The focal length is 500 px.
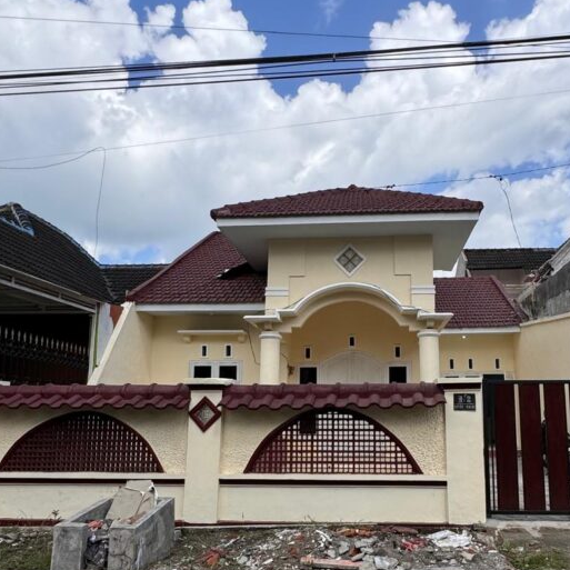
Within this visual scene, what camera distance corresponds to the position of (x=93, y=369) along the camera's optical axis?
11264 mm

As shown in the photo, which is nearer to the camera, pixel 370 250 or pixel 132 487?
pixel 132 487

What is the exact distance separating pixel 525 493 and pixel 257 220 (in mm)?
6946

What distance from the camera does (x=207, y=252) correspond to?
14.2 meters

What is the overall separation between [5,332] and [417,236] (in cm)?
773

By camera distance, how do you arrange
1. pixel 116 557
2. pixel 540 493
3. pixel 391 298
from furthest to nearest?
1. pixel 391 298
2. pixel 540 493
3. pixel 116 557

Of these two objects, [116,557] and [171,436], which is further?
[171,436]

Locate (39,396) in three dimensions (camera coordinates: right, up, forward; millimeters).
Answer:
(-3019, -1419, 6535)

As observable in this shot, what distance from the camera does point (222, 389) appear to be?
241 inches

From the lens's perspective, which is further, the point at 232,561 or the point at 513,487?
the point at 513,487

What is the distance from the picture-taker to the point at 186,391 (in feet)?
20.3

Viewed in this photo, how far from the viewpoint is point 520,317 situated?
42.2 ft

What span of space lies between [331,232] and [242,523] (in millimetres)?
6200

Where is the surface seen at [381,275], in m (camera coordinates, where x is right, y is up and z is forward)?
(2.04, 0.19, 10.21)

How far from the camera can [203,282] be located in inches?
498

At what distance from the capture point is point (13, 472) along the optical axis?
21.4 feet

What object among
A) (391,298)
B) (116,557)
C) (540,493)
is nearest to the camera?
(116,557)

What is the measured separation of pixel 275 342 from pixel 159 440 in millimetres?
4349

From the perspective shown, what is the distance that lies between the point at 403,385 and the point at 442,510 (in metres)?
1.55

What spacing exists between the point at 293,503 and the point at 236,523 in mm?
722

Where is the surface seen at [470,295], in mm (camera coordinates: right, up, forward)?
(5501, -294, 14103)

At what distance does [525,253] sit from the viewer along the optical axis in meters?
26.0

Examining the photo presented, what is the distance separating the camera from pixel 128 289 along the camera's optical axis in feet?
49.0
